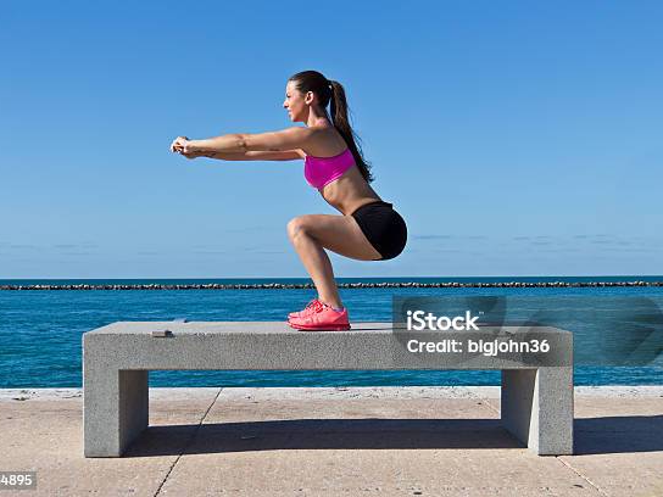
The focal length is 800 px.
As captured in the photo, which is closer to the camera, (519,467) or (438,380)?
(519,467)

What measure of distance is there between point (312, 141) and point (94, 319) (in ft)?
128

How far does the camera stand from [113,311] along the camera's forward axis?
52205 mm

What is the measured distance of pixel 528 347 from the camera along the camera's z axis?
4943 millimetres

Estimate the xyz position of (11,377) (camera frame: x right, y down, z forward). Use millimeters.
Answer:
(-7401, 2974, 18444)

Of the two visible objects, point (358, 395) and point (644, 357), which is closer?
point (358, 395)

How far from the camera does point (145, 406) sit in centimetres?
576

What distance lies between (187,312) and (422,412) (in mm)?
44249

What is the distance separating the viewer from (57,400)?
7227 millimetres

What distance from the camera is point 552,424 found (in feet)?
16.3

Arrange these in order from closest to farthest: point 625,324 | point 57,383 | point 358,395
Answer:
point 358,395 → point 57,383 → point 625,324

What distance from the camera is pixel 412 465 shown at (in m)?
4.68

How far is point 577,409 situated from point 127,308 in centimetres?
5137

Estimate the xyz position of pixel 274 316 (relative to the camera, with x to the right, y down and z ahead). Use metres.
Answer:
(-3.05, 3.64, 42.98)

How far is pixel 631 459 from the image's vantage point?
16.0ft

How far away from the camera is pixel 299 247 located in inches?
204

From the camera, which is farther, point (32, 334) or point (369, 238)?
point (32, 334)

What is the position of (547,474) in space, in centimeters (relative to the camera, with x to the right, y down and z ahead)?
(121, 126, 448)

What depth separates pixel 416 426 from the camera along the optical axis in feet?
19.3

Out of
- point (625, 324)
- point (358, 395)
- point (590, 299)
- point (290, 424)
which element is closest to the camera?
point (290, 424)

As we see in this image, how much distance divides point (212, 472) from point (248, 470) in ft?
0.65

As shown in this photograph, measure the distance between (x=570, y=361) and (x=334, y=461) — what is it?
5.17 feet

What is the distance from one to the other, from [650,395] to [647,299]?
76.7m
